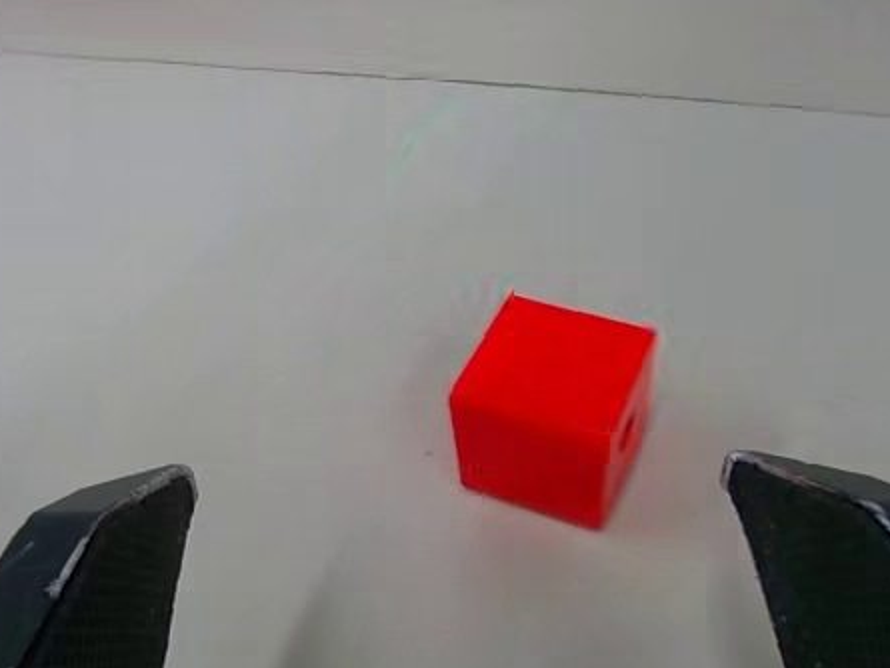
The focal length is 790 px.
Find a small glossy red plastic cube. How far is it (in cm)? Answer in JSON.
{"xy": [551, 405], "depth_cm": 12.8}
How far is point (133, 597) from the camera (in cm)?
8.0
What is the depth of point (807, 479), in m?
0.084
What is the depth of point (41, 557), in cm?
7.0
